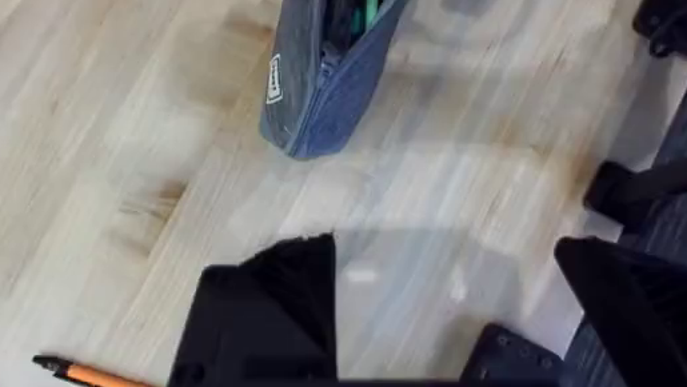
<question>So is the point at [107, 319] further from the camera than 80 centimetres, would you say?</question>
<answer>No</answer>
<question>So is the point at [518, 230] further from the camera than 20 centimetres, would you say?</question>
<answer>Yes</answer>
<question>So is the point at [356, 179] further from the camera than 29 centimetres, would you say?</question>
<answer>Yes</answer>
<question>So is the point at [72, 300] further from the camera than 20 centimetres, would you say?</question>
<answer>Yes</answer>
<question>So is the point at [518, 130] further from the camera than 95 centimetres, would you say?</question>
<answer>No</answer>
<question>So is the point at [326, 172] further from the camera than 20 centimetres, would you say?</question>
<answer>Yes</answer>
